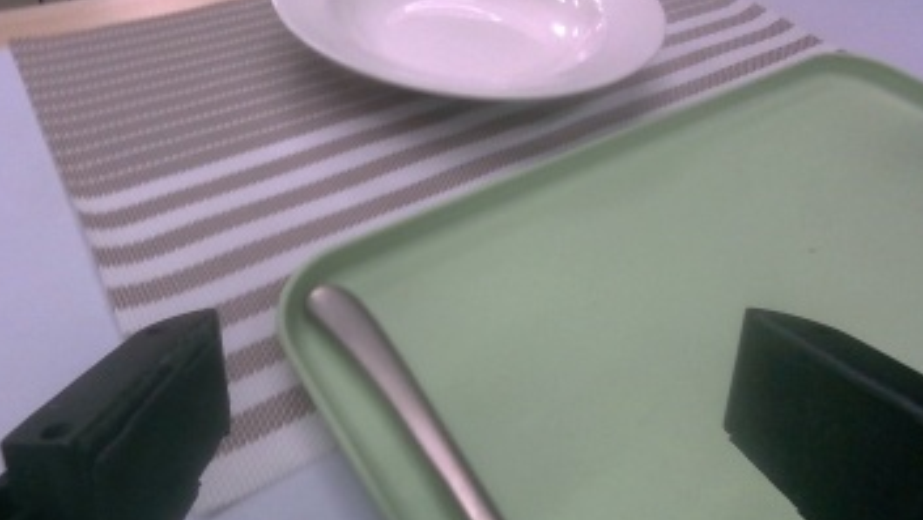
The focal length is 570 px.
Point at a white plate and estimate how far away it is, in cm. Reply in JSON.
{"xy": [490, 43], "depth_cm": 32.9}
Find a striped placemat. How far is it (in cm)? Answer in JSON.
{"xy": [239, 155], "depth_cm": 25.9}
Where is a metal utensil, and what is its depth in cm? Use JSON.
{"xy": [343, 317], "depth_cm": 20.0}
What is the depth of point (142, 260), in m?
0.216
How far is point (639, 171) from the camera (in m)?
0.264
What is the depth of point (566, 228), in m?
0.237
